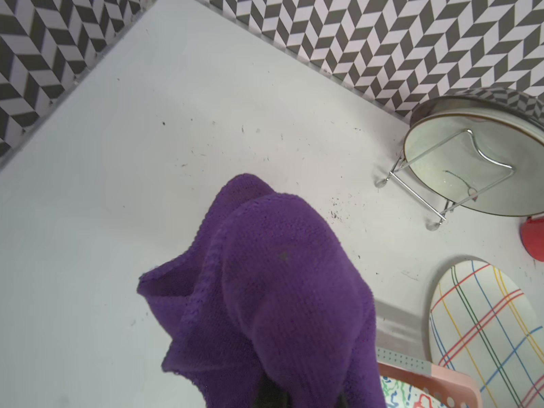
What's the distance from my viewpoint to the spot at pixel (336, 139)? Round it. 41 cm
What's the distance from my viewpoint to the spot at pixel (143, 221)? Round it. 27 cm
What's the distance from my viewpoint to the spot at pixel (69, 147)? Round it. 28 cm
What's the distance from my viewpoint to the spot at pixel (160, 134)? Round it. 32 cm
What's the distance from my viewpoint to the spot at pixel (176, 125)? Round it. 33 cm
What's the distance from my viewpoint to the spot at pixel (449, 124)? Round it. 29 cm
